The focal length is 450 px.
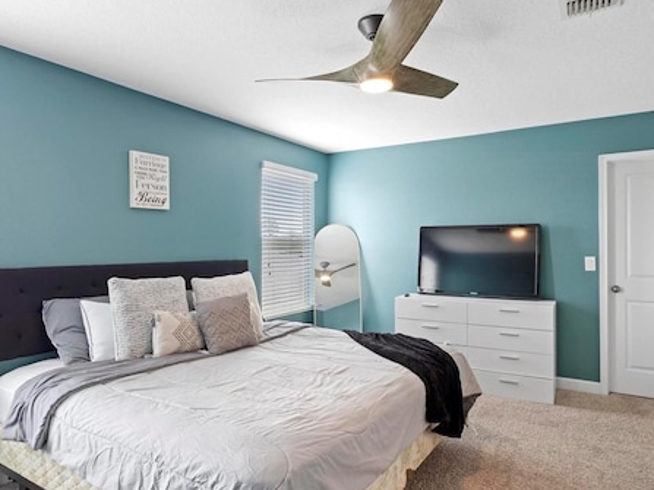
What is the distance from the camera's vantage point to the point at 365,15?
2176 mm

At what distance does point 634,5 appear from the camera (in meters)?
2.03

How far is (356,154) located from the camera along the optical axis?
524cm

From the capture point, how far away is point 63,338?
2.68 meters

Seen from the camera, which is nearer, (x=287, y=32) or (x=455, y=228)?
(x=287, y=32)

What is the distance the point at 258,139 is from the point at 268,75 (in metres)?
1.49

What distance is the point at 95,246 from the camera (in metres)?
3.09

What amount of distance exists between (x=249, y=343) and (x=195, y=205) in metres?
1.41

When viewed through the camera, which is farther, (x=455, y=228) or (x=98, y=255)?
(x=455, y=228)

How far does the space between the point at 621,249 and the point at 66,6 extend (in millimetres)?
4350

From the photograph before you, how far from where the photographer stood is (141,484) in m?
1.63

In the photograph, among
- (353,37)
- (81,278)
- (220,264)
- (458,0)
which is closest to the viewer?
(458,0)

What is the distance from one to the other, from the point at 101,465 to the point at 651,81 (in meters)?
3.90

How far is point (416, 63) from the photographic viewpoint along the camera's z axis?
2781mm

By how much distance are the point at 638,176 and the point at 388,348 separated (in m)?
2.85

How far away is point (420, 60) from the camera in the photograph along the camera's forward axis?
2.73 meters

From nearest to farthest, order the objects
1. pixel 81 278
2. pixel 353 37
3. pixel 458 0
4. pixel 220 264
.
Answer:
1. pixel 458 0
2. pixel 353 37
3. pixel 81 278
4. pixel 220 264

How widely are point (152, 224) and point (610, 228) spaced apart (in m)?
3.88

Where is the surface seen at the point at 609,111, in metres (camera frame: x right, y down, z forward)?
(2.42, -1.14, 3.69)

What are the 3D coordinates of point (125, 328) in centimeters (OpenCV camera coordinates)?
(-117, 48, 266)

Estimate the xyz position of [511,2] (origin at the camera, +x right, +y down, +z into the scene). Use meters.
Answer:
(0.86, -1.13, 2.04)

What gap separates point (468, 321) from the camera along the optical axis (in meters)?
4.07

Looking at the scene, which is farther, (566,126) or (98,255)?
(566,126)
